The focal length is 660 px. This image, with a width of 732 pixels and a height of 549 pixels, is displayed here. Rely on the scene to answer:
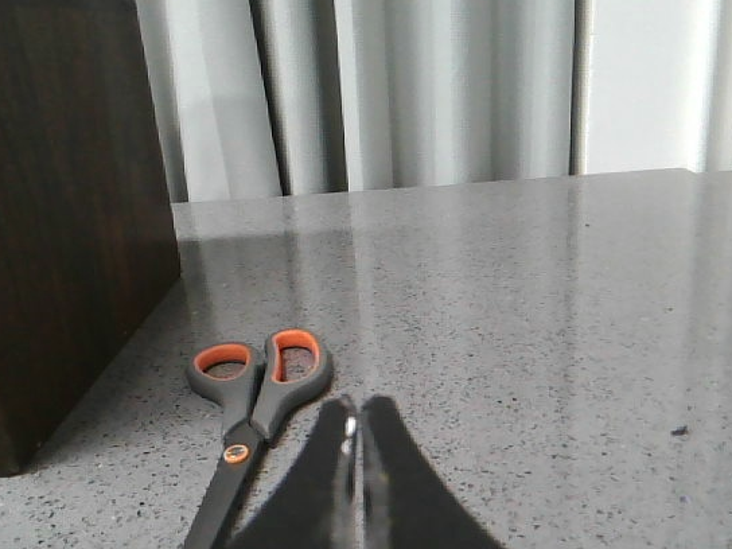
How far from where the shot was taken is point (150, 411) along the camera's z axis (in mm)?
334

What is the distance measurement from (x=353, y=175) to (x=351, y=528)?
26.94 inches

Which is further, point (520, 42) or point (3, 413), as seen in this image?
point (520, 42)

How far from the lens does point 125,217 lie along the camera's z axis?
409 millimetres

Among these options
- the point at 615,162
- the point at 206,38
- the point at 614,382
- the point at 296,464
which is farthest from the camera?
the point at 615,162

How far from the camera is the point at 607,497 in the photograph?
254 mm

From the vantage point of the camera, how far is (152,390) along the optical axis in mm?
353

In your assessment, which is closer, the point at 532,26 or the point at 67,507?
the point at 67,507

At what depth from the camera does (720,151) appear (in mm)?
726

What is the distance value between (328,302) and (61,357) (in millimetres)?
181

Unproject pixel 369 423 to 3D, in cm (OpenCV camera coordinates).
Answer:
(0.1, 2.3, 10.1)

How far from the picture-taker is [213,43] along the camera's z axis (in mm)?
695

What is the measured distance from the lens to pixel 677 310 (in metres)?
0.405

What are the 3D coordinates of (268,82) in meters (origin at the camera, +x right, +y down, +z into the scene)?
(-0.108, -0.213, 0.729)

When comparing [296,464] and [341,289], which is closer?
[296,464]

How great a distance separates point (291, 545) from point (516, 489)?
0.685 feet

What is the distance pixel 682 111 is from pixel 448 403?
55.4 centimetres

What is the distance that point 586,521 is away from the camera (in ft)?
0.796

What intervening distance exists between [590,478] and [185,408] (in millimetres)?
193

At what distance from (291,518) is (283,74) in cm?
68.7

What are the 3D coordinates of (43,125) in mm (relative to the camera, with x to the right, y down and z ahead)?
(-153, -71, 312)

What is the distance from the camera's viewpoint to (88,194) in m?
0.356

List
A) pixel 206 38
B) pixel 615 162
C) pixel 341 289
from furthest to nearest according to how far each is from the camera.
1. pixel 615 162
2. pixel 206 38
3. pixel 341 289
